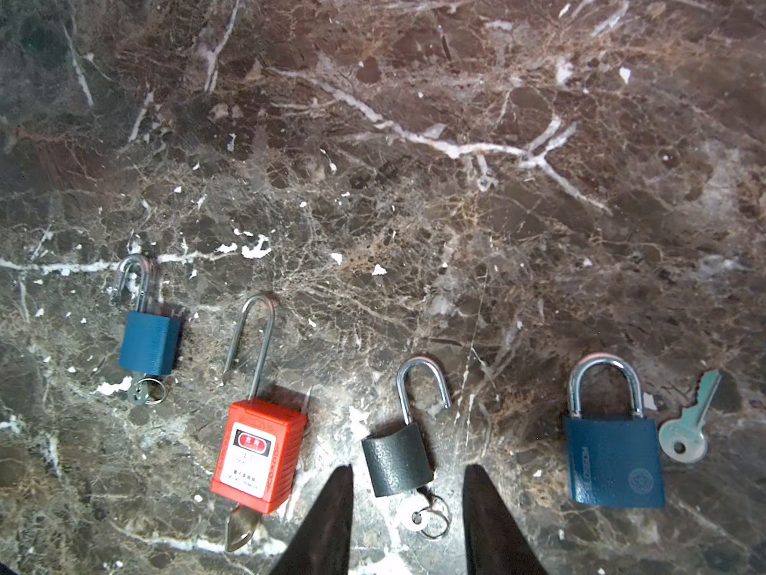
(1) Spin the picture half a turn in its own plane. Which side of the dark grey padlock at (397,465) is the large blue padlock at (613,461) on then, right or left?
Solution: left
(2) To pass between the large blue padlock at (613,461) and the ringed key at (421,516) without going around either, which side of the large blue padlock at (613,461) should the fingers skim past, left or right?
Solution: left
(3) If the loose key at (686,429) tows the red padlock at (260,453) behind it, which way is the pair heading in the image, left or right?
Solution: right
(4) Scanning the picture left to right like English text, which would you reach first, the dark grey padlock at (397,465) or the loose key at (686,429)?
Solution: the dark grey padlock
(5) Would cropping away the right half of the photo leave the small blue padlock at (149,341) in it?
Solution: yes
(6) Suppose the image were accidentally flipped horizontally. Would the red padlock at (260,453) then show up to the left or right of the ringed key at (421,516)?
Solution: right
